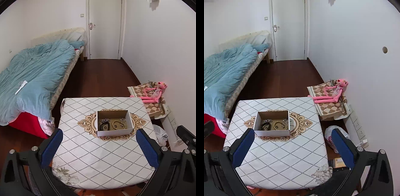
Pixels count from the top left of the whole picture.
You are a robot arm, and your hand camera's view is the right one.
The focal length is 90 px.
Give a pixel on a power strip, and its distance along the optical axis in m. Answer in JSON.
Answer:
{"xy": [359, 128], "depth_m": 0.665}

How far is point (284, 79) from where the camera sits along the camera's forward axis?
1643 millimetres

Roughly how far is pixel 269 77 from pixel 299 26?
1502mm

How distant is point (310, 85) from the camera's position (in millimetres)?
1544

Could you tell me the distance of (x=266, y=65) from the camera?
2.158 metres

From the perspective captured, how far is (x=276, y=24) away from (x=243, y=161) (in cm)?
252.1

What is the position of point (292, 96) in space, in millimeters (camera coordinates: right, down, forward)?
(-141, -21, 1324)

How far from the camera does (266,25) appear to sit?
63.00 inches

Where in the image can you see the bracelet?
(278, 125)

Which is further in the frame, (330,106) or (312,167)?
(330,106)

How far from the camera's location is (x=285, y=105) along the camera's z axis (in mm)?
600

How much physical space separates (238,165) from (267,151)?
38.5 cm

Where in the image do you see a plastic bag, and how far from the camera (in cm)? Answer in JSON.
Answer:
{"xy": [328, 132], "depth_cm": 82.2}

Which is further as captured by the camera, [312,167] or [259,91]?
[259,91]

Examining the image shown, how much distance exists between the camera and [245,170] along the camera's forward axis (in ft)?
0.890

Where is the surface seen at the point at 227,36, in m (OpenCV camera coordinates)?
(-1.905, -1.702, 1.428)

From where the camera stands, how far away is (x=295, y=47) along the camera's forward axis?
7.200 feet

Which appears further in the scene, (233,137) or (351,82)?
(351,82)

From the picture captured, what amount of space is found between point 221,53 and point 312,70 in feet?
7.036

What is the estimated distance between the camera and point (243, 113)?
20.52 inches
